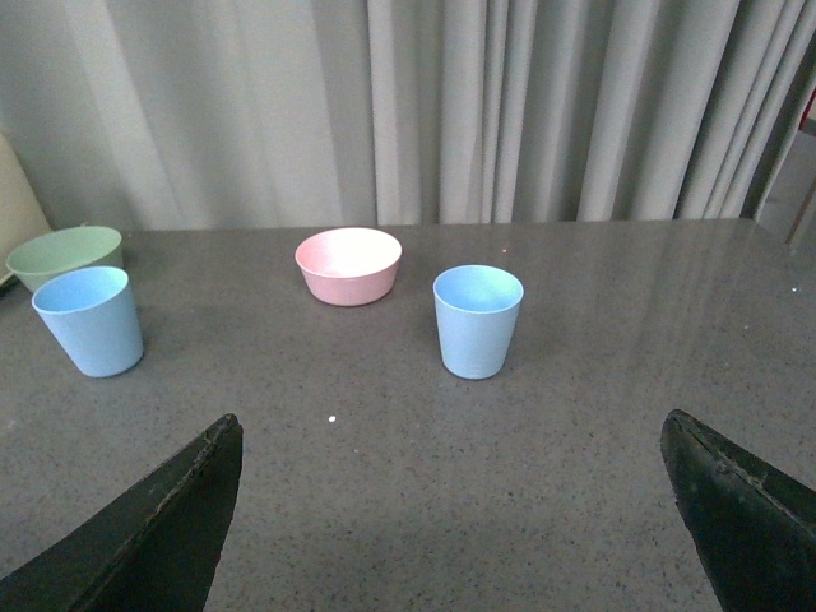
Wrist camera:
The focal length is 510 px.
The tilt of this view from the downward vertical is 57°.
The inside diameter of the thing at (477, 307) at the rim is 7.2 centimeters.
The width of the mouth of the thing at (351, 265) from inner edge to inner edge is 11.6 centimeters.
